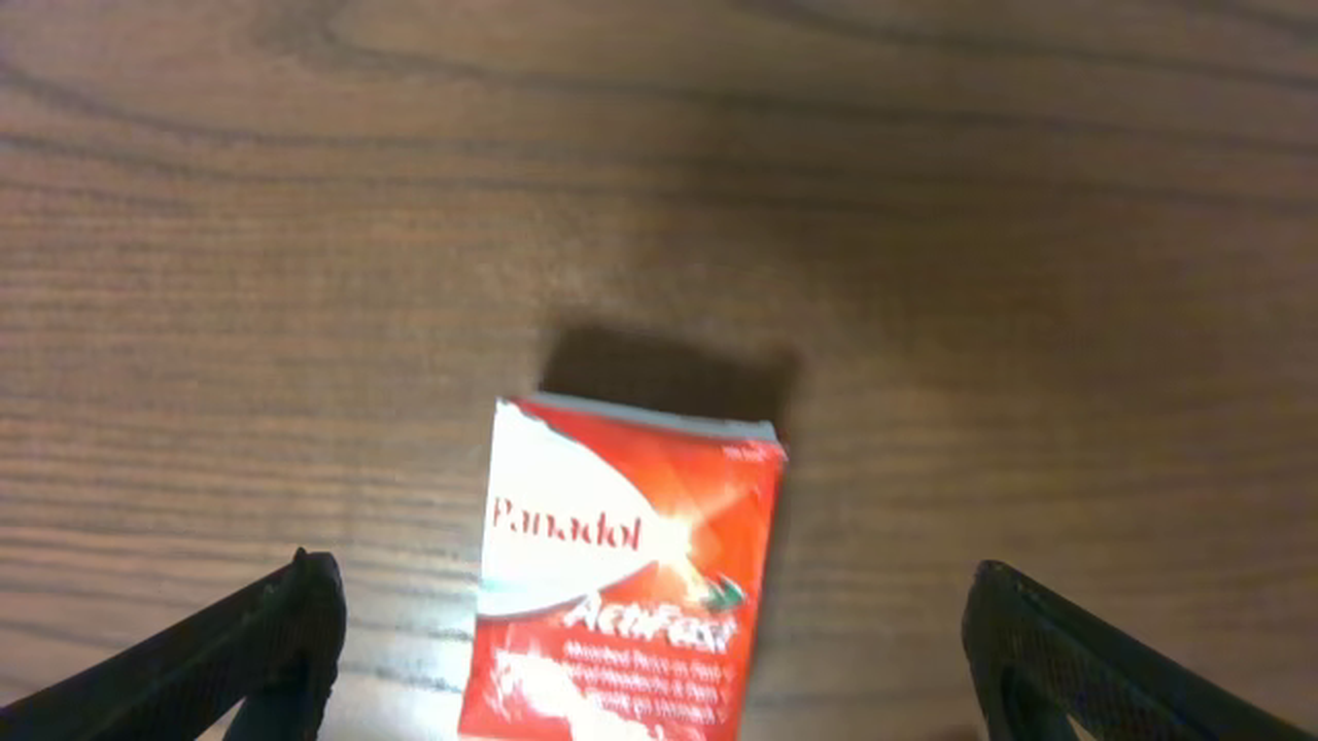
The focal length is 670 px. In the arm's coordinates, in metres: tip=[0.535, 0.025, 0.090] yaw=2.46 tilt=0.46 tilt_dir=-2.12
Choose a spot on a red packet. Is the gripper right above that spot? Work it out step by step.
Red packet: at (633, 492)
Going straight down, the gripper lands at: (671, 521)
Gap right in the image ≈ -0.009 m
Gap up in the image ≈ 0.007 m
Image right, in the arm's axes = (cos(yaw), sin(yaw)) = (cos(2.46), sin(2.46)) = (-0.777, 0.630)
Image up, in the arm's axes = (-sin(yaw), cos(yaw)) = (-0.630, -0.777)
Move = gap right · image right + gap up · image up = -0.009 · (-0.777, 0.630) + 0.007 · (-0.630, -0.777) = (0.003, -0.011) m
Goal = tip + move = (0.535, 0.025) + (0.003, -0.011) = (0.538, 0.014) m
Length of the move = √(0.003² + (-0.011)²) = 0.011 m
Lined up (within 0.02 m)? 0.011 < 0.02, so yes
